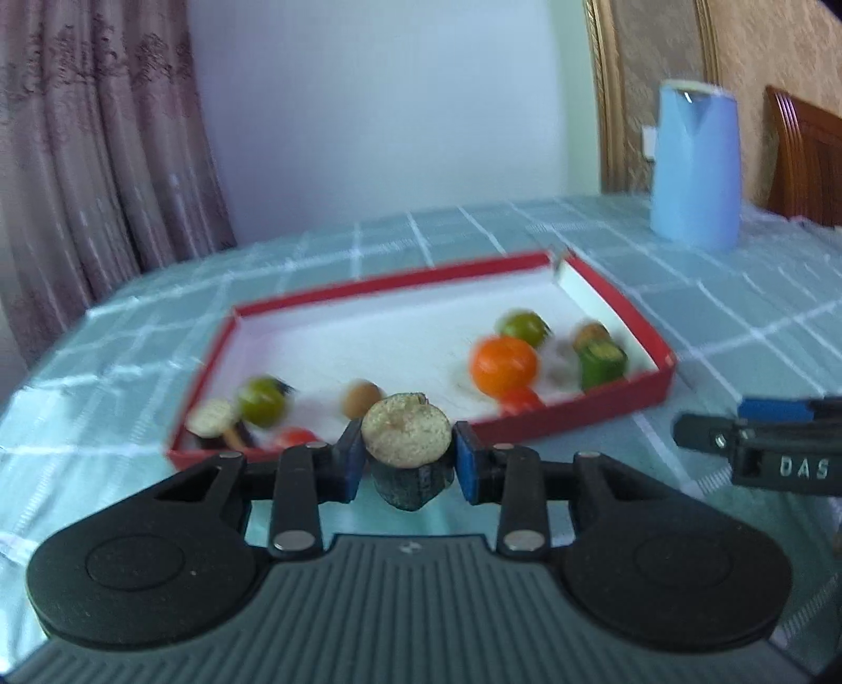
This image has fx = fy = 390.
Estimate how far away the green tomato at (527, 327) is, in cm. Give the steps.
Physical size ≈ 3.6 cm
Edges: (502, 317), (548, 336)
Apparent size = √((548 − 502)² + (336 − 317)²) = 50 px
Depth = focal length × physical size ÷ apparent size = 390 × 3.6 ÷ 50 = 28.1 cm
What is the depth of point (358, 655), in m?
0.037
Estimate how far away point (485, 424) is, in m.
0.188
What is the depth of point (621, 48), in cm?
70.4
